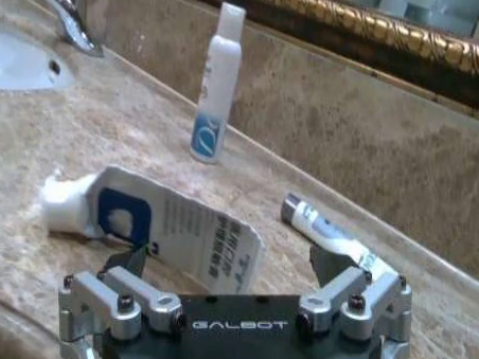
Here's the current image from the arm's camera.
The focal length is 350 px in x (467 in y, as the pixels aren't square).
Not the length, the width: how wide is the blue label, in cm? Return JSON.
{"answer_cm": 3.1}

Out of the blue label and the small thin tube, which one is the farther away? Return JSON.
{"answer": "blue label"}

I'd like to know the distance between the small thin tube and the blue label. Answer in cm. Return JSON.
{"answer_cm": 15.6}

